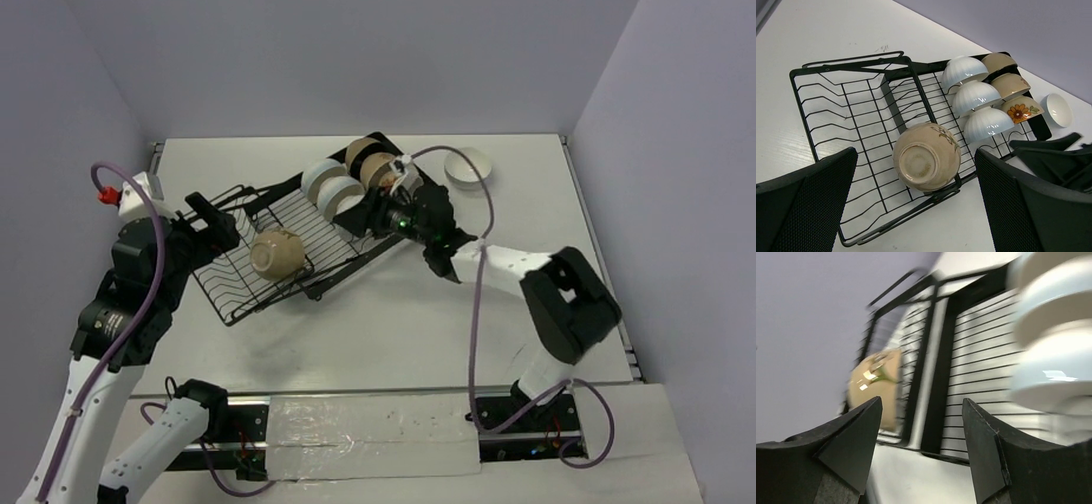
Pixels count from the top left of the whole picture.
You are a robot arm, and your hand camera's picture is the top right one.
1. If I wanted my jaws lined up with the orange-flowered bowl at (1020, 110), how far would I slide sideways? I need it in centimeters. Round it. Don't use digits.
Twenty-four centimetres right
2. left or right to line up w/ the tan-brown ceramic bowl at (927, 156)?
Right
3. Along the approach axis, how far is the orange-flowered bowl at (1020, 110) ahead of the jaws? I need it in centimeters. Round it. Don't use digits.
Twenty-eight centimetres
4. What is the depth gap between the gripper fingertips and the tan-brown ceramic bowl at (927, 156), along the approach direction only? I need it in centimeters. Round it. Don't use digits.
Eight centimetres
